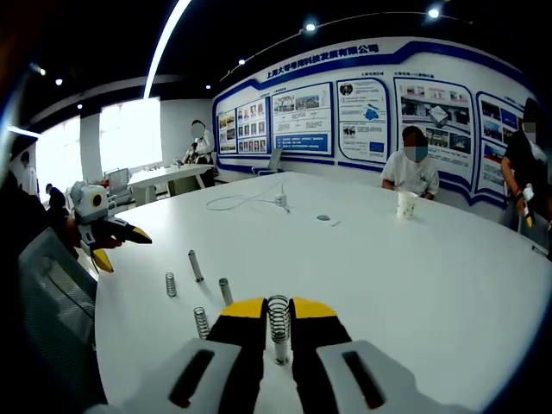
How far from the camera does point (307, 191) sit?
81.2cm

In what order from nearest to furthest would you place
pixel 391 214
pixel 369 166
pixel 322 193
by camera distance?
1. pixel 391 214
2. pixel 322 193
3. pixel 369 166

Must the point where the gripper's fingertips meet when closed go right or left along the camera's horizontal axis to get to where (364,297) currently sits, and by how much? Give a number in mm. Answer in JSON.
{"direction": "right", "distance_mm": 124}

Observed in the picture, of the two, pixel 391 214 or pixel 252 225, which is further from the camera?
pixel 391 214

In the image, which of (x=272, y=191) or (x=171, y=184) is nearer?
(x=272, y=191)

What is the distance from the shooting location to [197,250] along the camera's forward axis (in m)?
0.365

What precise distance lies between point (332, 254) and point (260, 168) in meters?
3.147

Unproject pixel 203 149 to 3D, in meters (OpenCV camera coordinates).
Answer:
(-1.193, -0.990, 2.535)

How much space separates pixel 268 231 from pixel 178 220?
31.2 cm

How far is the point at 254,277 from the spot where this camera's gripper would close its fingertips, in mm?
178

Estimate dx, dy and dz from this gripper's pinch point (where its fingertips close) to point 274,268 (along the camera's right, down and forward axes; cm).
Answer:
(-1.3, 3.7, 18.7)

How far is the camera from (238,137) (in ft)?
12.201

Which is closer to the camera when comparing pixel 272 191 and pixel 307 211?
pixel 307 211

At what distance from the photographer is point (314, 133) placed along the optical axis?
2.369 m

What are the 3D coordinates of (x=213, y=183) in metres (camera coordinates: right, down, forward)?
(-1.078, -0.485, 2.801)

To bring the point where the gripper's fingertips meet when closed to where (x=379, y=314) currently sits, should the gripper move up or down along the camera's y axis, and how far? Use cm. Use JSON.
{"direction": "down", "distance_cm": 7.9}

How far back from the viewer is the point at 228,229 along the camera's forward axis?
0.462m

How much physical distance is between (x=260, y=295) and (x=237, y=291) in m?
0.038

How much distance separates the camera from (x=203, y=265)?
0.318m

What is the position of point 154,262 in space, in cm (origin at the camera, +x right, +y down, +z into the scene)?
(-26.6, 10.6, 31.1)

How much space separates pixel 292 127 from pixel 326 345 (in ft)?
9.560

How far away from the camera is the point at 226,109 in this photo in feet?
12.401

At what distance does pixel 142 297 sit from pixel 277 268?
0.249 m

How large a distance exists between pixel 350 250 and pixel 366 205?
13.21 inches

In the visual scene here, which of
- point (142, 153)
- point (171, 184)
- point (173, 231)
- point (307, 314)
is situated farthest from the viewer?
point (142, 153)

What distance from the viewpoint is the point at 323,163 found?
2.432 meters

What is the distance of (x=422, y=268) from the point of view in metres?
0.264
